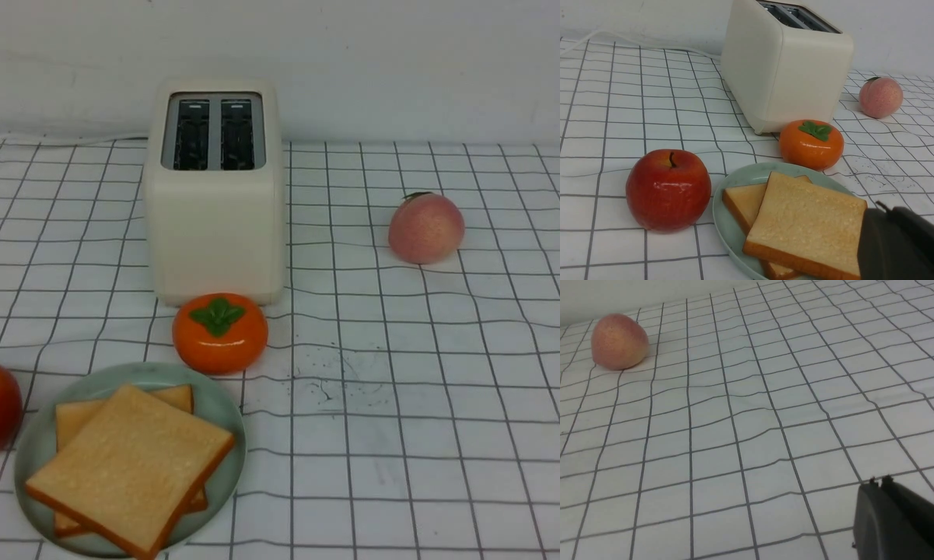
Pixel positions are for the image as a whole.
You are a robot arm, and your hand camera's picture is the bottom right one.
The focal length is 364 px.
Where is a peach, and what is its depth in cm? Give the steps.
Position in the image: (619, 342)
Opposite edges: (591, 342), (648, 342)
Apparent size = 648 - 591 = 57 px
True size ≈ 7.6 cm
Depth = focal length · true size / apparent size = 364 · 7.6 / 57 = 48.5 cm
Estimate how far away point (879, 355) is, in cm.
43.6
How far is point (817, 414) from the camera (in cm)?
37.5
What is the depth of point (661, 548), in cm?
28.3
